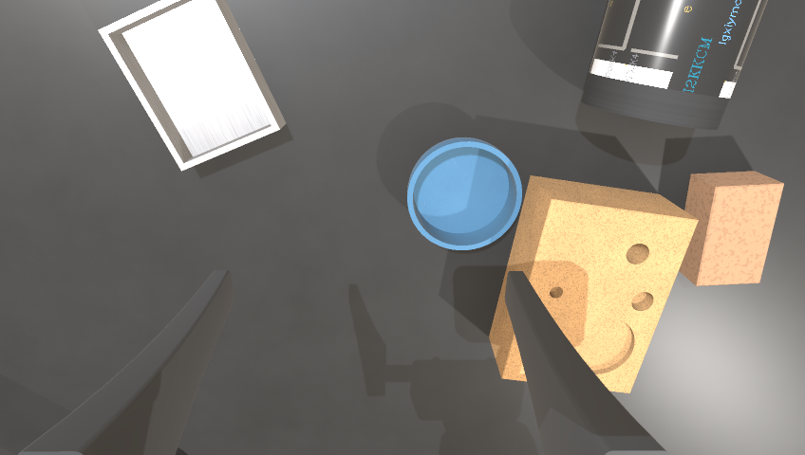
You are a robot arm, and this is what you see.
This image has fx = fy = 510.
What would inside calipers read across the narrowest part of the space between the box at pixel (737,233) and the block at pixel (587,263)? 1.7cm
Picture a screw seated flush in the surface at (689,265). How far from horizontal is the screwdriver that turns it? 0 deg
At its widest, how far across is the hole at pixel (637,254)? 1.3cm
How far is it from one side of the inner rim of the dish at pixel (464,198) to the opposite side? 6.0cm
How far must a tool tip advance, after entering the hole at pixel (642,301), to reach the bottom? 0.9cm
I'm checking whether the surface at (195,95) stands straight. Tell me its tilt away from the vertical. 90 deg
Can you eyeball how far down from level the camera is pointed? 68 deg
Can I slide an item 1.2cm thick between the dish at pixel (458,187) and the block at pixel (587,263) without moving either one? Nope
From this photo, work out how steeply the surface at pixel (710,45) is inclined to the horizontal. 1 deg
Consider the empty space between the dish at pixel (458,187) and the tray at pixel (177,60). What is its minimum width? 7.7cm
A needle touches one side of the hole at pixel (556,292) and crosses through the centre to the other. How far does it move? 0.8cm
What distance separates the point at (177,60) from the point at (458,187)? 17.2cm
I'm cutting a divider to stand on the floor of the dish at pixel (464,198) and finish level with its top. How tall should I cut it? 1.6cm
